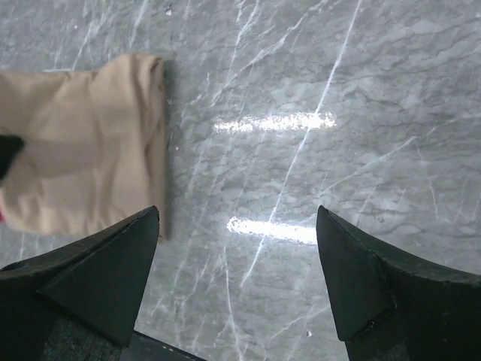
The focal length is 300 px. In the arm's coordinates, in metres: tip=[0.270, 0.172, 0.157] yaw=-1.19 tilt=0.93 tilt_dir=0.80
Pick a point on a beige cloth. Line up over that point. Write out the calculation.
Beige cloth: pixel (89, 168)
Spot straight below the gripper: (318, 191)
Offset right in the image ≈ -0.275 m
Offset up in the image ≈ 0.020 m
Image right, in the arm's axes = (cos(yaw), sin(yaw)) = (cos(-1.19), sin(-1.19)) = (0.372, -0.928)
Image up, in the arm's axes = (-sin(yaw), cos(yaw)) = (0.928, 0.372)
Move = offset right × image right + offset up × image up = -0.275 × (0.372, -0.928) + 0.020 × (0.928, 0.372) = (-0.084, 0.263) m
Target = tip + move = (0.270, 0.172) + (-0.084, 0.263) = (0.186, 0.435) m
Distance to move = √((-0.084)² + 0.263²) = 0.276 m
Already lined up (within 0.02 m)? 0.276 ≥ 0.02, so no
